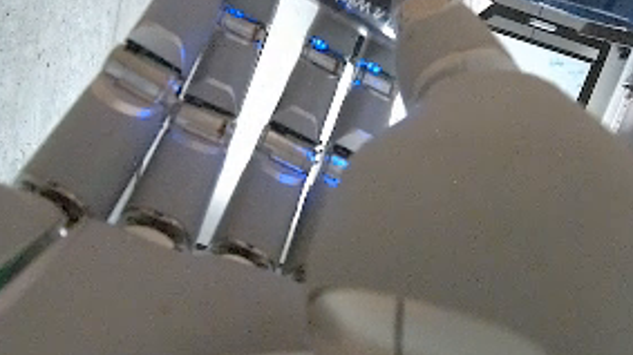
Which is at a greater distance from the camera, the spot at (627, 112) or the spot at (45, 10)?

the spot at (627, 112)

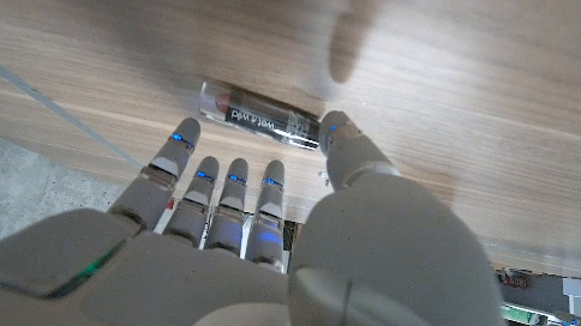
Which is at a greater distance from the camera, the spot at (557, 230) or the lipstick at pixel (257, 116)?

the spot at (557, 230)

